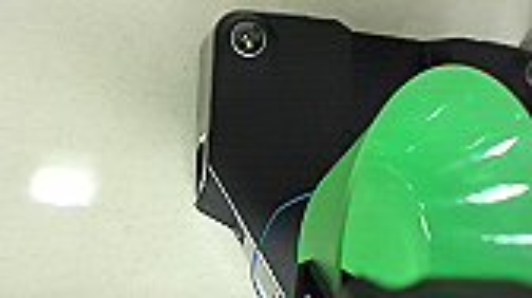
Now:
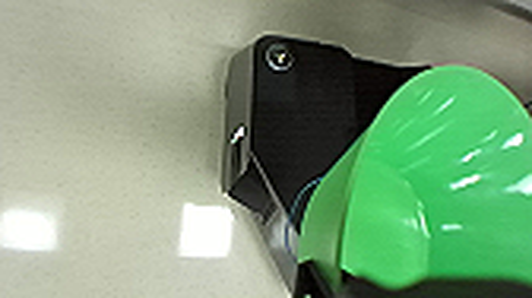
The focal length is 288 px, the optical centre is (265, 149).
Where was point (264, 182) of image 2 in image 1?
[228, 203]
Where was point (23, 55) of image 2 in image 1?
out of view
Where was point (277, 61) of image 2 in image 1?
[244, 46]
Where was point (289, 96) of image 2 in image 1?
[262, 91]
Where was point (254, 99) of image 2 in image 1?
[215, 98]
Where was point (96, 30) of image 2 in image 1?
[59, 17]
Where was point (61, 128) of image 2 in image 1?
[31, 131]
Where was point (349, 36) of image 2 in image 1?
[362, 0]
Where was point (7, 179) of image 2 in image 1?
out of view
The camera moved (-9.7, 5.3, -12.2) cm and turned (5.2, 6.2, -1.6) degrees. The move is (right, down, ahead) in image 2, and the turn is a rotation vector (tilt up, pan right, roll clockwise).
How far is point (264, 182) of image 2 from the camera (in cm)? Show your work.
Match in image 1: (228, 203)
Lens distortion: small
Corrected for the turn = (228, 203) rotated by (-5.2, -6.2, 1.6) degrees = (193, 230)
Shift in x = 193 − 264 = -71 px
Pixels from centre = 193 − 265 = -72 px
Depth = (focal length × move right − pixels from centre × move ahead) / shift = (288 × (-9.7) − (-72) × (-12.2)) / (-71) = (-2793.6 − 878.4) / (-71) = -3672 / (-71) = 51.7 cm
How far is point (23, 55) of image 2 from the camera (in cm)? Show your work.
Match in image 1: out of view, so can't triangulate
Depth ≈ 71.8 cm
